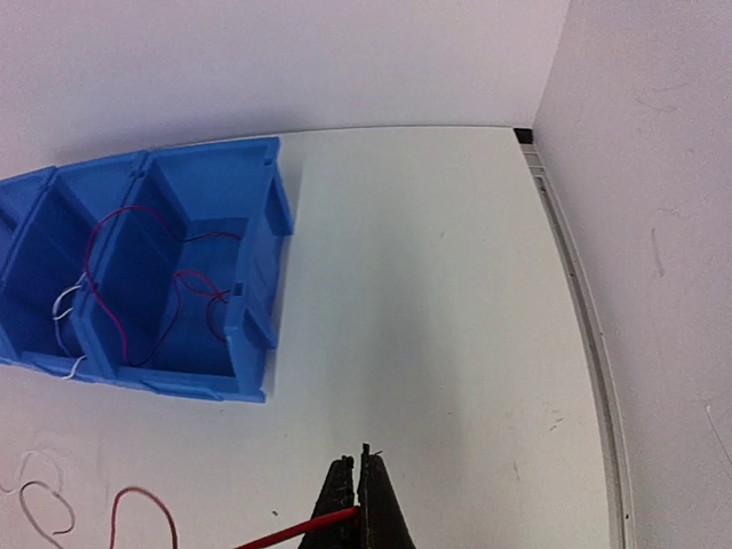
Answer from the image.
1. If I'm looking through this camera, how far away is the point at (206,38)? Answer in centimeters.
40.4 centimeters, roughly.
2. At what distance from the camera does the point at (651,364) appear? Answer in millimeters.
Somewhere near 292 millimeters.
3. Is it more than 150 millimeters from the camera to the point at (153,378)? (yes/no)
Yes
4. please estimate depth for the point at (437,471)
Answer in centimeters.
The camera is 30.9 centimeters from the point at (437,471).
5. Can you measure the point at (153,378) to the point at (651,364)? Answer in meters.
0.454 meters or so.
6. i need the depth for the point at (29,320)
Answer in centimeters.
33.8 centimeters.
